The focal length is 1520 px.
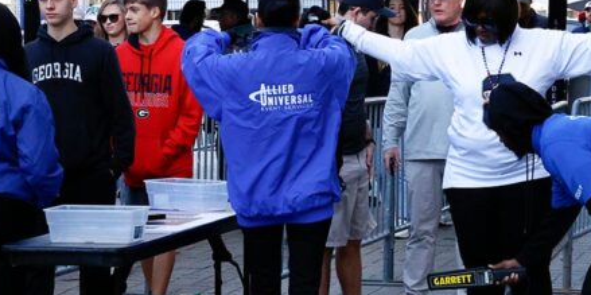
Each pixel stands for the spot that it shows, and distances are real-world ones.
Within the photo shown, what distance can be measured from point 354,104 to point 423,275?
3.60 feet

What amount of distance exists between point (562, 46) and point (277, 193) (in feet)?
4.81

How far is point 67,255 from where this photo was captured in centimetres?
573

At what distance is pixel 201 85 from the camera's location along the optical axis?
6.55m

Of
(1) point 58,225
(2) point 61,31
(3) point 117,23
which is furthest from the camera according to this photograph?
(3) point 117,23

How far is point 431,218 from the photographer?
8422mm

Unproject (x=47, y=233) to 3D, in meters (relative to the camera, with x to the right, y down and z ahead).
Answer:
(-1.02, 0.36, 6.30)

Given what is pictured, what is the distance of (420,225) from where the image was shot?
8.41 m

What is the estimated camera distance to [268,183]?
6.38 metres

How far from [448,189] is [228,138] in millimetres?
1079

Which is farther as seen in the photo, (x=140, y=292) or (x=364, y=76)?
(x=140, y=292)

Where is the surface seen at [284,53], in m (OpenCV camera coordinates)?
(-0.05, -0.40, 6.39)

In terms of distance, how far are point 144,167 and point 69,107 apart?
875 millimetres

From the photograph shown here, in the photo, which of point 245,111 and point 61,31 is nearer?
point 245,111

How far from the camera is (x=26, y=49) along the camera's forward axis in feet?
25.2

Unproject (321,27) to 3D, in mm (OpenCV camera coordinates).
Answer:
(111, -522, 6632)

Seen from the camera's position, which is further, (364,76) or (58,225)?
(364,76)

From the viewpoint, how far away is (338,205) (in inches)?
322

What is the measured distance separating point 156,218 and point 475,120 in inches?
58.2

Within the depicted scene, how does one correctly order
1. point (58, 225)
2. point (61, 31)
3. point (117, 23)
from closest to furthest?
point (58, 225), point (61, 31), point (117, 23)

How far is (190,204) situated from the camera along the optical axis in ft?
22.9

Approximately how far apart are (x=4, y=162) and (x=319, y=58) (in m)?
1.39

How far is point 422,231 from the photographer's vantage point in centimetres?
843
